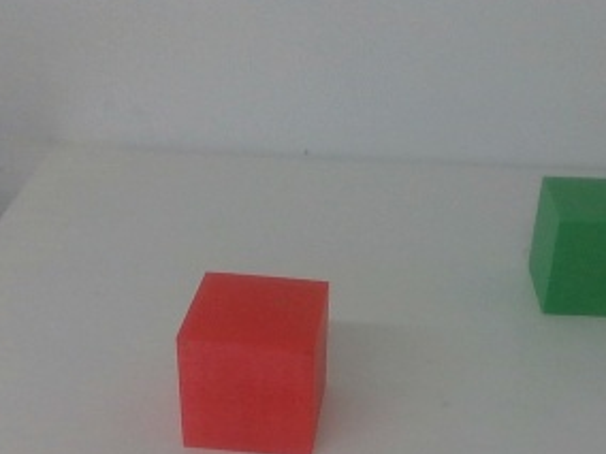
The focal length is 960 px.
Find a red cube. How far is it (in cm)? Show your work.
Pixel: (252, 363)
Edges: (244, 451), (257, 275)
Size in the image = sqrt((257 - 244)^2 + (451 - 275)^2) = 176 px
Actual size ≈ 7.1 cm
Depth = focal length * actual size / size in the image = 960 * 7.1 / 176 = 38.7 cm
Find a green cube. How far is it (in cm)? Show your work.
Pixel: (596, 241)
Edges: (595, 316), (602, 180)
Size in the image = sqrt((602 - 595)^2 + (316 - 180)^2) = 136 px
Actual size ≈ 6.8 cm
Depth = focal length * actual size / size in the image = 960 * 6.8 / 136 = 48.0 cm
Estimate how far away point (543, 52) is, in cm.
60.1
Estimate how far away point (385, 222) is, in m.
0.57
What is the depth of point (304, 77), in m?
0.61
